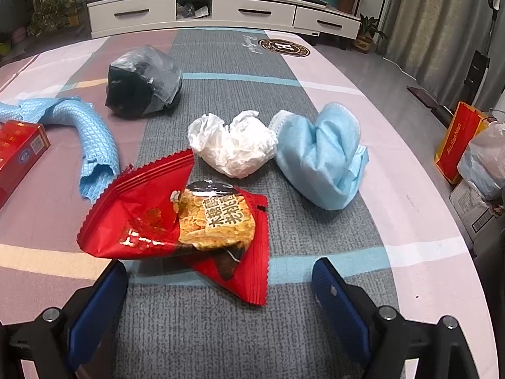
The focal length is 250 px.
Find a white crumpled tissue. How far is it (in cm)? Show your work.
Pixel: (233, 143)
Edge pixels: (210, 113), (257, 169)
Size in pixels = sqrt((257 - 210)**2 + (169 - 113)**2) = 73 px
Actual size ~ 4.3 cm
Distance from the camera = focal length * actual size / size in pixels = 250 * 4.3 / 73 = 14.7 cm
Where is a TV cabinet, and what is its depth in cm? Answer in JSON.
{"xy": [225, 12], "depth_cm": 140.9}
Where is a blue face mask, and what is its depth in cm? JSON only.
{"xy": [327, 153], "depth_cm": 11.4}
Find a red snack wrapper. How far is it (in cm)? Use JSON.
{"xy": [180, 222], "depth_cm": 10.6}
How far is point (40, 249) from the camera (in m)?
0.119
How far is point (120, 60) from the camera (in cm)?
16.5
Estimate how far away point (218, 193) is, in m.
0.129
